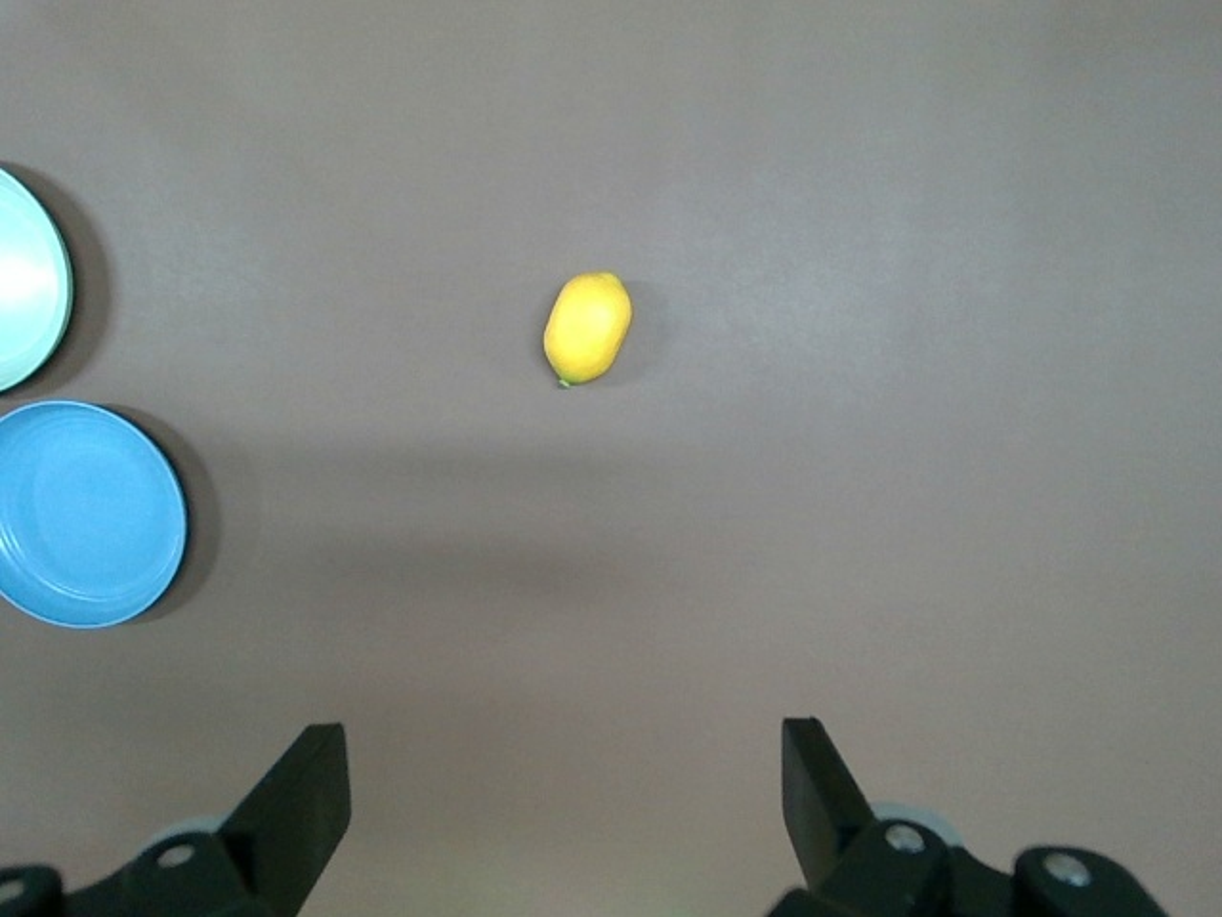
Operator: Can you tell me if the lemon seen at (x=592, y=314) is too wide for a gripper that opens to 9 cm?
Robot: no
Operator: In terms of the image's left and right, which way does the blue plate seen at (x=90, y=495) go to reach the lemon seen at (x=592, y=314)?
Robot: right
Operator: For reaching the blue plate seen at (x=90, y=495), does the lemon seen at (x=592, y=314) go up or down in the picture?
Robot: down
